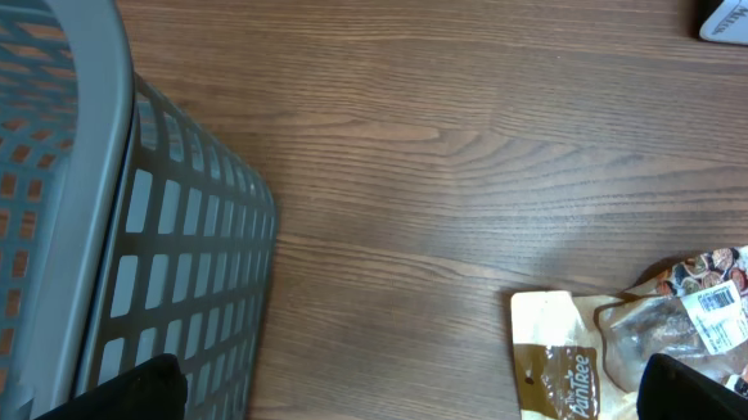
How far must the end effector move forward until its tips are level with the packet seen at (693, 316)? roughly 7.9 inches
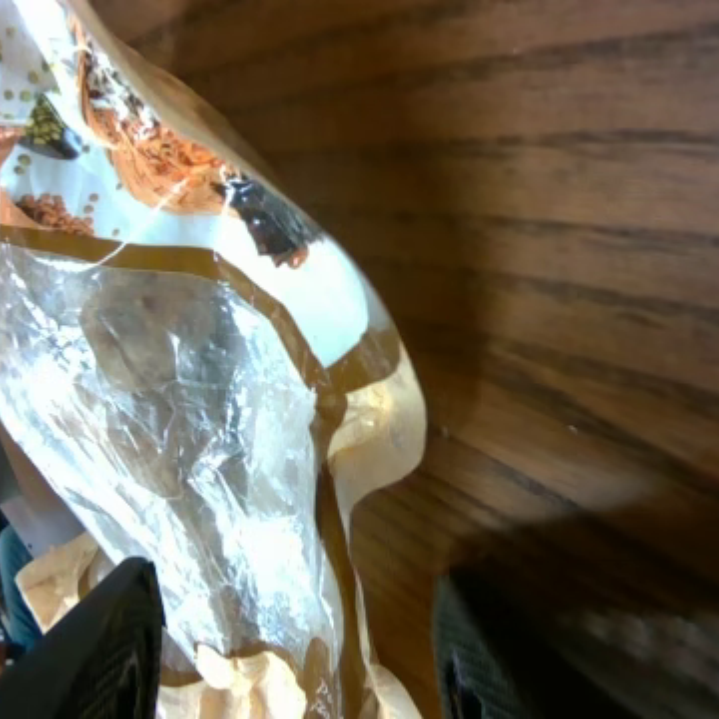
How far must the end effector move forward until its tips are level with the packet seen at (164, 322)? roughly 0.4 inches
